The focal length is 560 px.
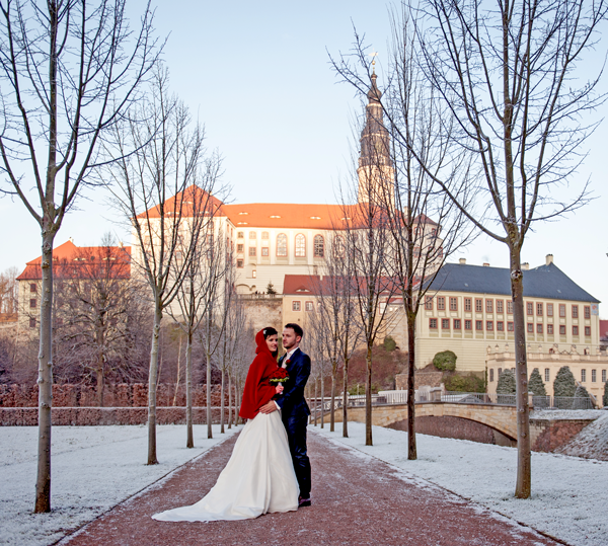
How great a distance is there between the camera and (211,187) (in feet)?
53.5

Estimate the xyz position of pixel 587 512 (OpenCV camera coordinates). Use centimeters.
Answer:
(296, 250, 586)

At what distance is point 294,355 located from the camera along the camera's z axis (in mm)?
6625

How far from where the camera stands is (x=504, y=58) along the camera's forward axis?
7777mm

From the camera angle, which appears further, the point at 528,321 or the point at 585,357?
the point at 528,321

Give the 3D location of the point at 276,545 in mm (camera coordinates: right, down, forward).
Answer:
(-233, 2284, 4695)

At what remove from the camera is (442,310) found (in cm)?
6862

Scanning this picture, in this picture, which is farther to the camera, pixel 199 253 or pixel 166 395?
pixel 166 395

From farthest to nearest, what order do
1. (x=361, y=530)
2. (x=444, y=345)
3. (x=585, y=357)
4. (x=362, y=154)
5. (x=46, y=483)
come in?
(x=444, y=345)
(x=585, y=357)
(x=362, y=154)
(x=46, y=483)
(x=361, y=530)

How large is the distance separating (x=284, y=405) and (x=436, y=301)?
2516 inches

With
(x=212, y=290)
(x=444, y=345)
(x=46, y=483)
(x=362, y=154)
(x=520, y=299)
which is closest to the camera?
(x=46, y=483)

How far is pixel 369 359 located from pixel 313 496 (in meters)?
10.8

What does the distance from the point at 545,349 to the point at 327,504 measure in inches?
2815

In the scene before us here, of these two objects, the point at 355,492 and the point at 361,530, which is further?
the point at 355,492

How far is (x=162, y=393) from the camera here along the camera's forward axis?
142 ft

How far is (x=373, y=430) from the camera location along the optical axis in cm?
2547

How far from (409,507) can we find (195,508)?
2400 mm

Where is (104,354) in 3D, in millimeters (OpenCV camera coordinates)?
(-14033, 5713, 39500)

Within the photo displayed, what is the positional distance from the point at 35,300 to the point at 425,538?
7346 cm

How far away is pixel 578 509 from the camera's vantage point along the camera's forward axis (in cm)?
603

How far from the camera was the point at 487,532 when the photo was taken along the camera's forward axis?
17.0 ft

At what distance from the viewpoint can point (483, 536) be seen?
16.5 ft

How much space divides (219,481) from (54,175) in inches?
170
